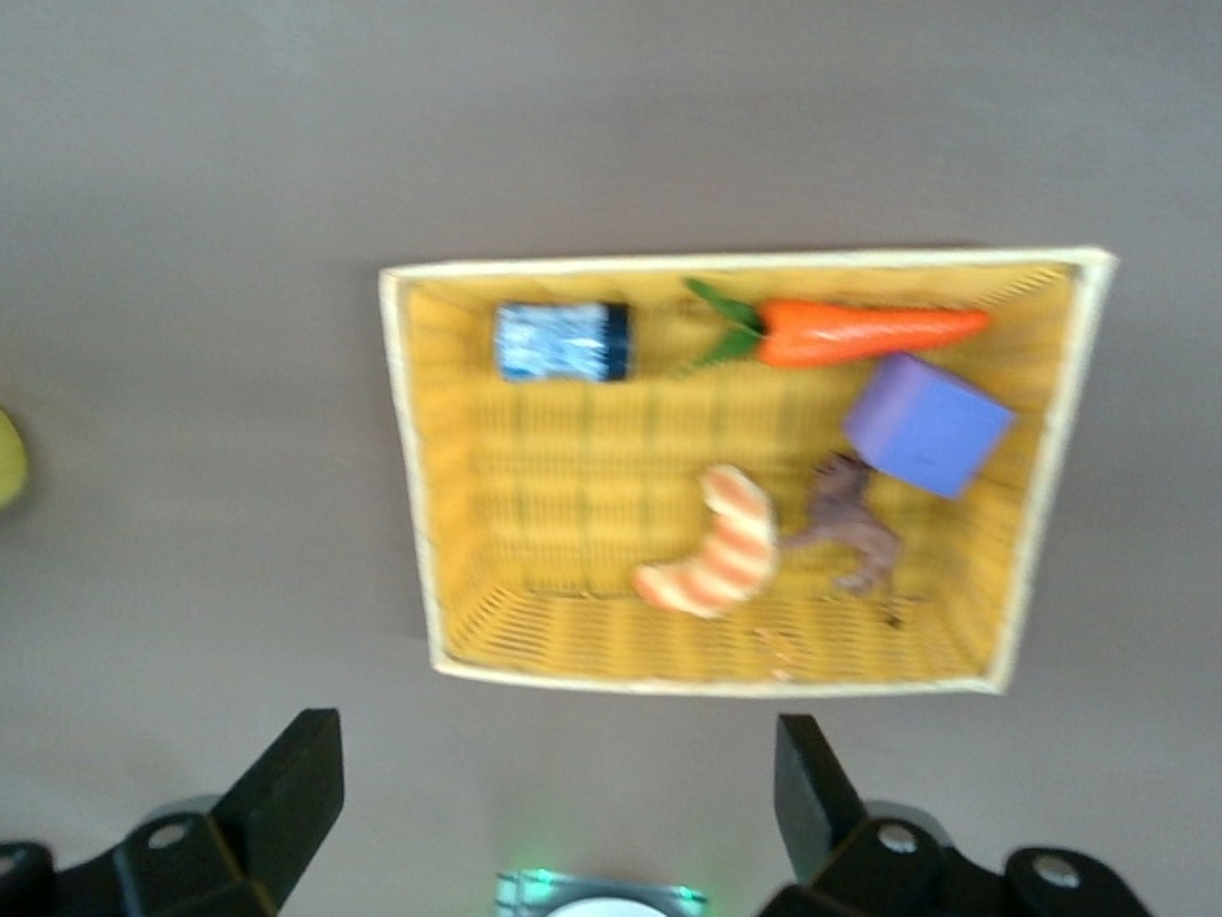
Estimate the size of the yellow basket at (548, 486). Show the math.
Actual size ≈ 38.7 cm
Opposite edges: (412, 485), (1059, 467)
Apparent size = √((1059 - 412)² + (485 - 467)²) = 647 px
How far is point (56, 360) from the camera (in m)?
0.49
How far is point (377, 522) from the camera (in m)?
0.54
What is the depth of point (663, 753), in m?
0.61
